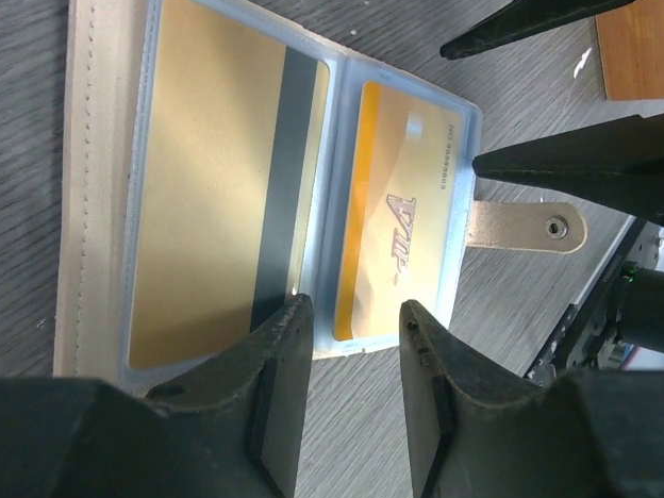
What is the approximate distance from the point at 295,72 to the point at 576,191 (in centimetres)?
9.4

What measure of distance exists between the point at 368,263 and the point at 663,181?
0.290ft

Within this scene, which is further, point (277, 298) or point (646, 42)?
point (646, 42)

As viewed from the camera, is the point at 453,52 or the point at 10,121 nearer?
the point at 10,121

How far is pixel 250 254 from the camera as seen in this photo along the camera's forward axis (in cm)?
12.9

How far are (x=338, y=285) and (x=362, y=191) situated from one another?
0.104 ft

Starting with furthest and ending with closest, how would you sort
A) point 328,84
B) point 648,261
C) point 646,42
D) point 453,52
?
point 648,261 → point 646,42 → point 453,52 → point 328,84

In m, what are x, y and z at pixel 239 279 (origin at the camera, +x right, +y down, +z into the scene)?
(-0.025, 0.008, 0.129)

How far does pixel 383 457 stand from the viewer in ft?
0.65

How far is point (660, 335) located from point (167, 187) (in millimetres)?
356

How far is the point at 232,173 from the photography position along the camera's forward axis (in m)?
0.12

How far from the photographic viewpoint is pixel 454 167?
0.583 ft

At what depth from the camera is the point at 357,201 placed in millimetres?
148

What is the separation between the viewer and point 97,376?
0.11 metres

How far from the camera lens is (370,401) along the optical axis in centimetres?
18.7

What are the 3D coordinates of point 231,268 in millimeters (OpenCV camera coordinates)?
(-27, 5, 126)

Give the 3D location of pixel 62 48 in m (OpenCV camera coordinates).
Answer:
(-0.057, -0.042, 0.100)

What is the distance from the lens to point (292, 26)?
0.13 meters

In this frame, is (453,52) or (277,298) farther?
(453,52)

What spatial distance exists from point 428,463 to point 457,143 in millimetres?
129

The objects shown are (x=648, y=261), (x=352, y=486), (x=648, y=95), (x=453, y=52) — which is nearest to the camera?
(x=453, y=52)

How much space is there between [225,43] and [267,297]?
0.07 meters

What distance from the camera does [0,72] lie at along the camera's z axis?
0.10 metres
